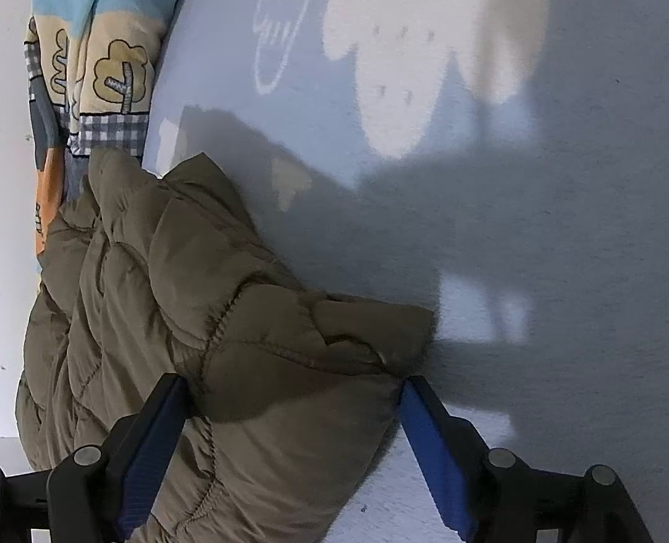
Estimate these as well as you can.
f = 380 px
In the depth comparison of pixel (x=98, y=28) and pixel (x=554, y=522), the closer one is pixel (x=554, y=522).
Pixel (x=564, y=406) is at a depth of 8.4 cm.
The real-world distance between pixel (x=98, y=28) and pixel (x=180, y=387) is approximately 45.7 cm.
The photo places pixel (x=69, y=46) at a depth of 34.9 cm.
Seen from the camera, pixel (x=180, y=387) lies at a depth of 11.0 cm.
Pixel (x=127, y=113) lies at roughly 38.9 cm from the camera.
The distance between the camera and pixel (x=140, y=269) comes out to 15.0 cm.
